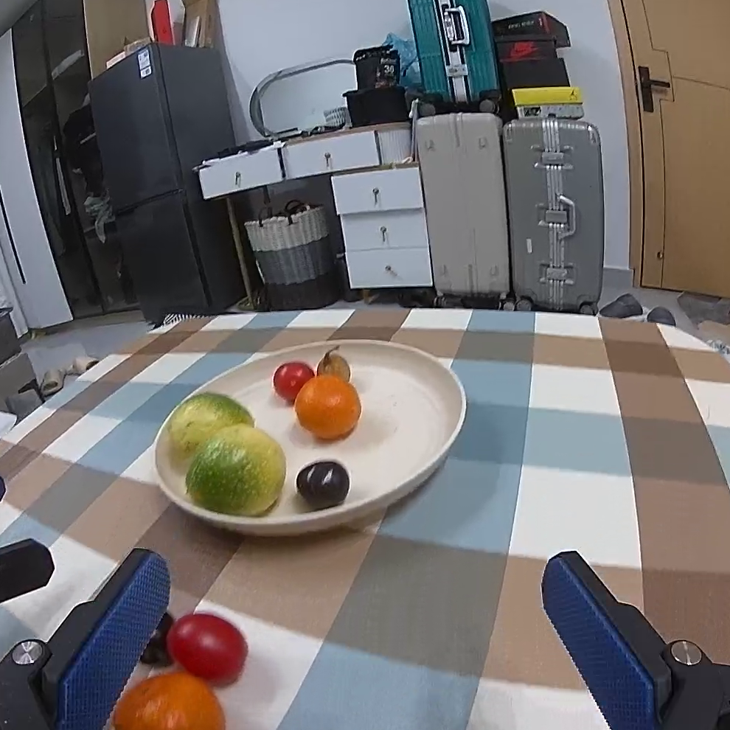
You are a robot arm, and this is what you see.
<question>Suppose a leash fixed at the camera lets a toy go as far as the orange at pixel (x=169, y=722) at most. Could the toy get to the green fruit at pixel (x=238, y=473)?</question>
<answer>no</answer>
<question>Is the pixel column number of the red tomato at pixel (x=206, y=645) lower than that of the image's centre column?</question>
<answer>yes</answer>
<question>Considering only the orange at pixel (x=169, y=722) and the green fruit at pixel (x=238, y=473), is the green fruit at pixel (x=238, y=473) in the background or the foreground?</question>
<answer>the background</answer>
